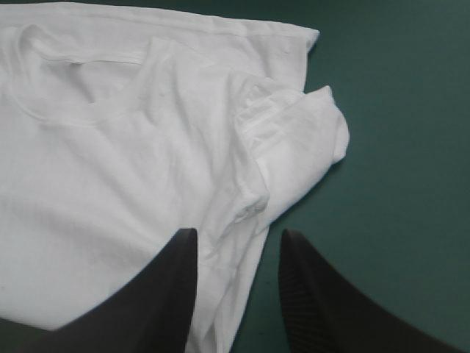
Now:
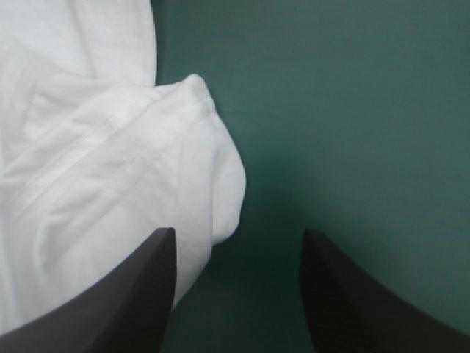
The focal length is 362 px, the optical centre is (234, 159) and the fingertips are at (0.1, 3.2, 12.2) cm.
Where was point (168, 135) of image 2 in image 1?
[316, 106]
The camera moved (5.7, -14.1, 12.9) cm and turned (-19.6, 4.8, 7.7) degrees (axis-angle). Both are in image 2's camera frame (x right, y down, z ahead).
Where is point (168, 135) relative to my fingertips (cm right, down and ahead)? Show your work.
Match in image 1: (316, 106)
Lens distortion: small
With the camera's turn undone = (316, 106) rotated by (19.6, -4.8, -7.7) degrees = (275, -41)
Parallax in y = -41 - 135 = -176 px
Pixels from centre = -41 - 159 = -200 px
Depth = (focal length * move down - pixels from centre * move ahead) / parallax = (362 * (-14.1) - (-200) * 12.9) / (-176) = (-5104.2 - (-2580)) / (-176) = -2524.2 / (-176) = 14.3 cm
Right of the camera = (x - centre x) * depth / focal length = (168 - 234) * 14.3 / 362 = -2.6 cm
Down from the camera = (y - centre y) * depth / focal length = (135 - 159) * 14.3 / 362 = -0.9 cm
From the fingertips = (right, down, depth) - fingertips = (-2.6, -0.9, 14.3) - (0.1, 3.2, 12.2) = (-2.7, -4.1, 2.1) cm
Is that point where the fingertips would close? no
